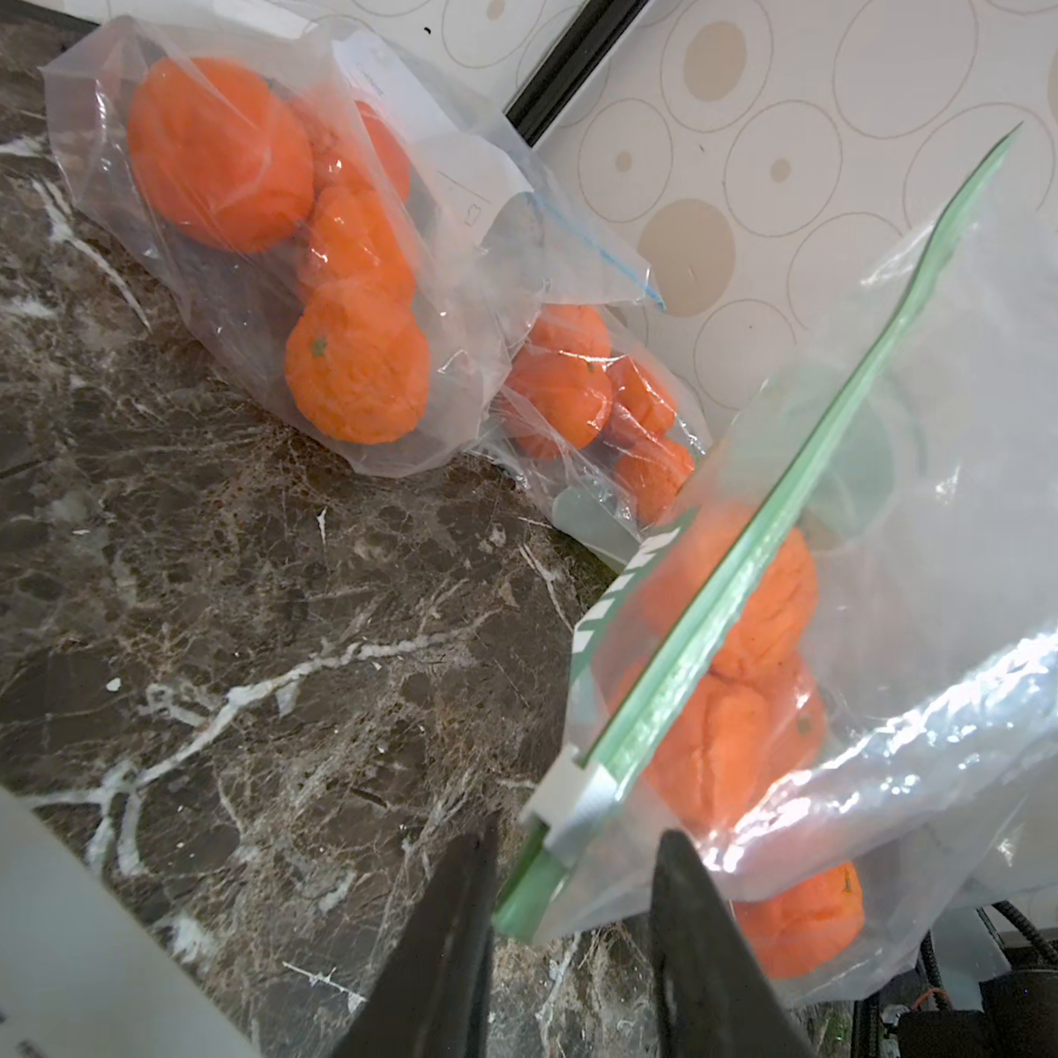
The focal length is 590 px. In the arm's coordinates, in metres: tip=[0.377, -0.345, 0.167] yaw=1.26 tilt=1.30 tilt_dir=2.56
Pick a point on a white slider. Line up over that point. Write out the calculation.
White slider: at (567, 798)
Spot straight below the gripper: (569, 862)
Offset right in the image ≈ -0.008 m
Offset up in the image ≈ 0.006 m
Image right, in the arm's axes = (cos(yaw), sin(yaw)) = (cos(1.26), sin(1.26)) = (0.306, 0.952)
Image up, in the arm's axes = (-sin(yaw), cos(yaw)) = (-0.952, 0.306)
Move = offset right * image right + offset up * image up = -0.008 * (0.306, 0.952) + 0.006 * (-0.952, 0.306) = (-0.008, -0.006) m
Target = tip + move = (0.377, -0.345) + (-0.008, -0.006) = (0.369, -0.351) m
Distance to move = sqrt((-0.008)^2 + (-0.006)^2) = 0.010 m
Lined up already (within 0.02 m)? 0.010 < 0.02, so yes
